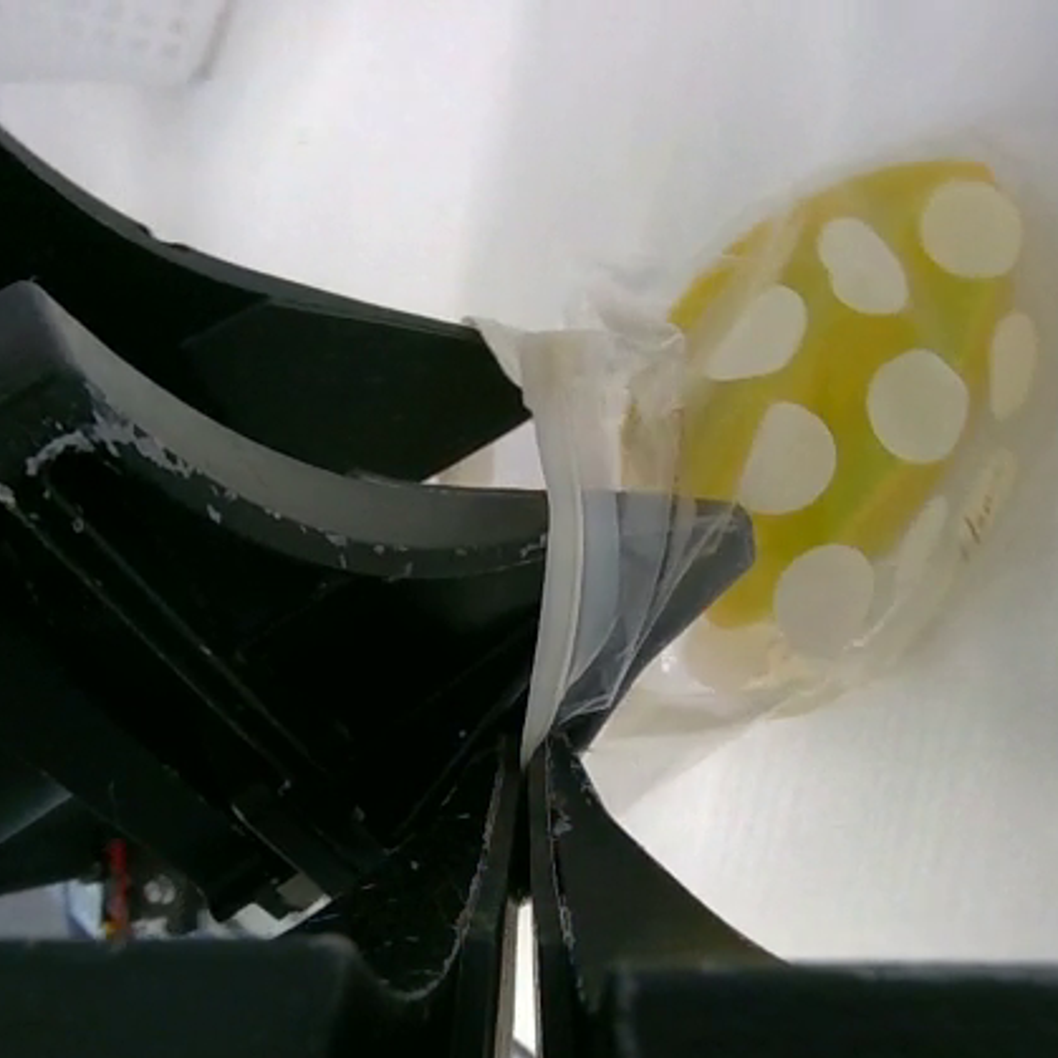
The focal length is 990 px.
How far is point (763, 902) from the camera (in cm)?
24.1
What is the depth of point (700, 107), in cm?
24.0
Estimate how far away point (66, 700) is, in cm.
10.9
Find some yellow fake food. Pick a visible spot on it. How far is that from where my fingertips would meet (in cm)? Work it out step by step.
Where the fingertips would meet: at (525, 749), depth: about 14.9 cm
Yellow fake food: at (857, 329), depth: about 16.8 cm
Ahead = object depth - fingertip depth = 16.8 - 14.9 = 1.9 cm
Right of the fingertips: about 5.6 cm
Down from the fingertips: about -6.9 cm
Distance = sqrt(ahead^2 + right^2 + down^2) = sqrt(1.9^2 + 5.6^2 + (-6.9)^2) = 9.1 cm
